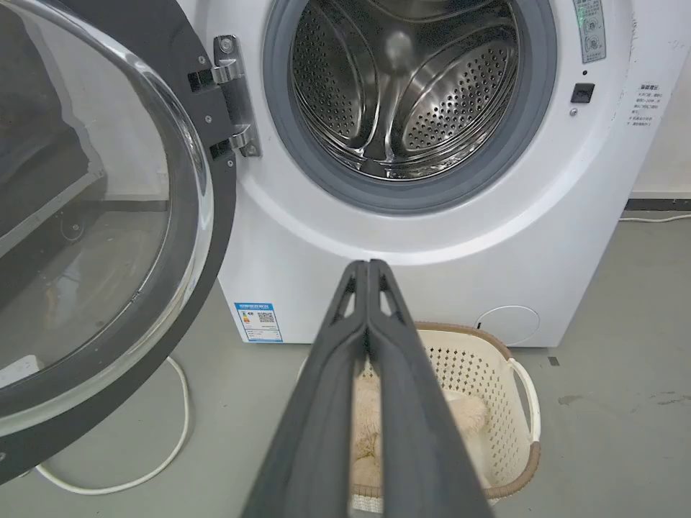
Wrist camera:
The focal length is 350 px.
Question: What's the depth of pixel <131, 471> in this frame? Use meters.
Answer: 0.574 meters

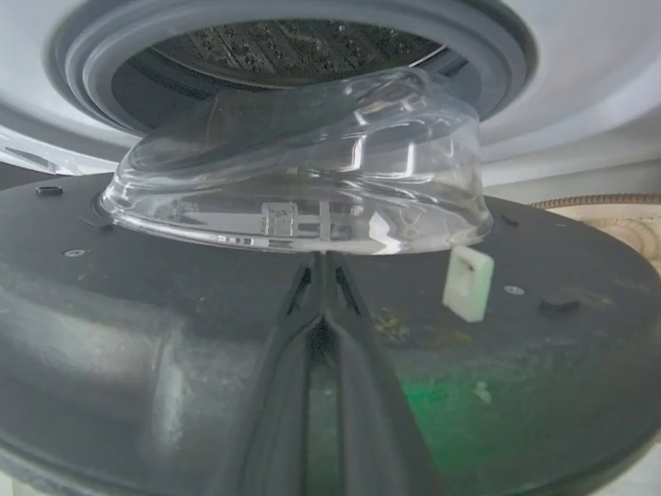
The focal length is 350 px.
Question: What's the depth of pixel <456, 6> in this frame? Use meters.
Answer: 0.153 meters

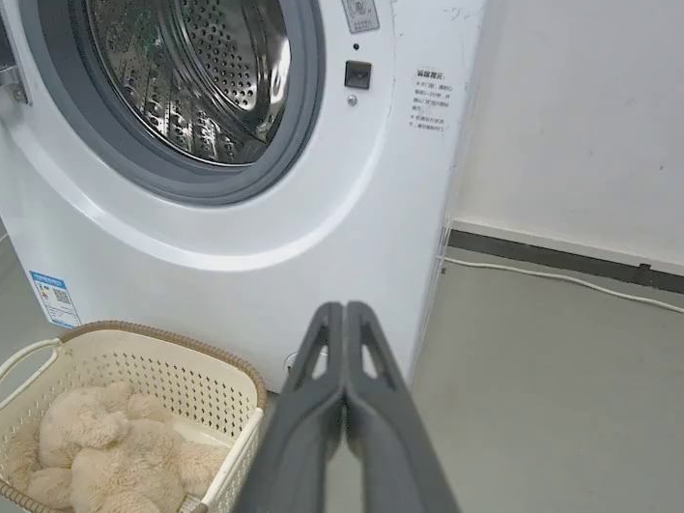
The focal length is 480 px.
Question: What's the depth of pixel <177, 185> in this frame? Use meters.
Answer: 0.556 meters

